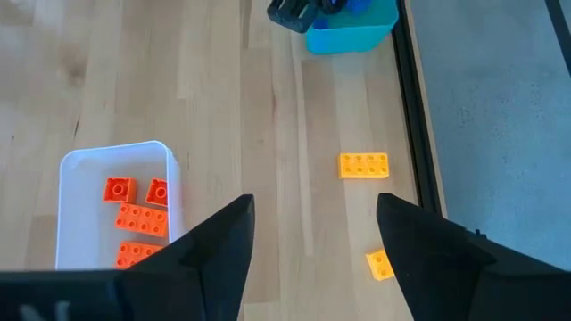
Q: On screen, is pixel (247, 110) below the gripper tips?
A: no
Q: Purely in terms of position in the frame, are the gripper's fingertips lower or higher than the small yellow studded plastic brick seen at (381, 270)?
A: higher
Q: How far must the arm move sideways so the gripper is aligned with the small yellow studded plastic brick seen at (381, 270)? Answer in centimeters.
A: right: 10.7 centimeters
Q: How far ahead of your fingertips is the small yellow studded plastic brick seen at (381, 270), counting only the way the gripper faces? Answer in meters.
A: 0.194 meters
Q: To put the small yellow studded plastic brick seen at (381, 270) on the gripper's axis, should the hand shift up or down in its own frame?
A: down
